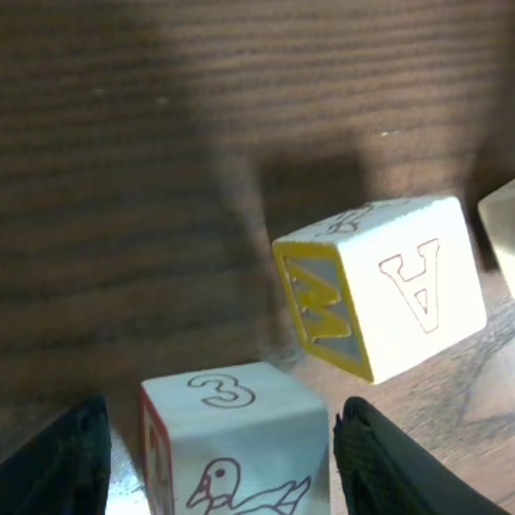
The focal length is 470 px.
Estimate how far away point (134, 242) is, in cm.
10.2
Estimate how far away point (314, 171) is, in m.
0.117
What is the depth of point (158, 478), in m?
0.087
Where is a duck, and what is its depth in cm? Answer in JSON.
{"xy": [217, 474], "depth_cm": 7.7}
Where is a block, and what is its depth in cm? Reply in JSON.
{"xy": [374, 265], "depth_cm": 8.9}
